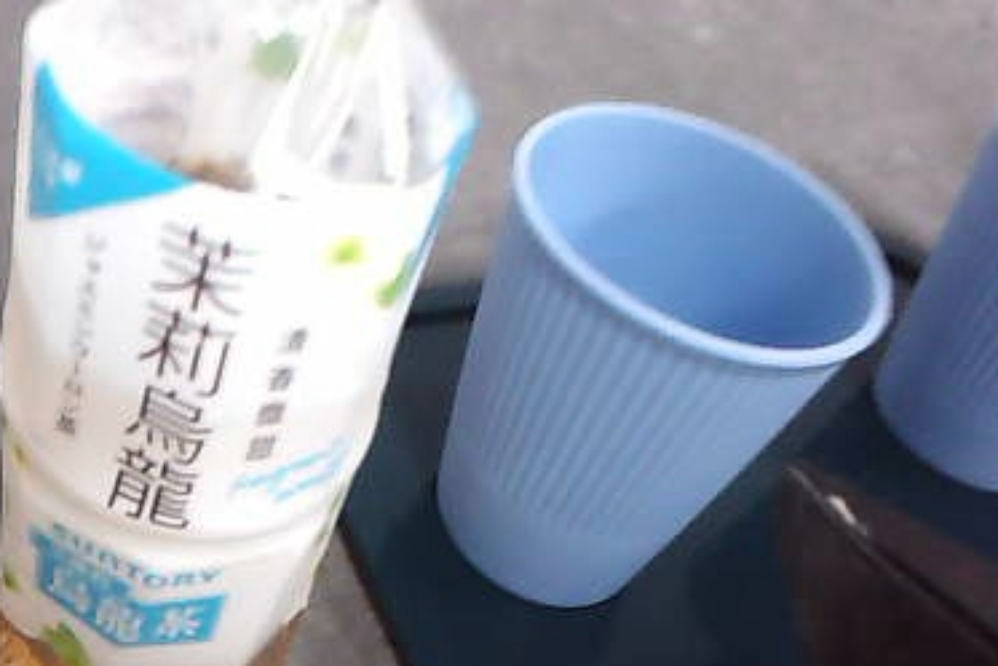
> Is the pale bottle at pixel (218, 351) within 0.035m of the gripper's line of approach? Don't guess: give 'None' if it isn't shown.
yes
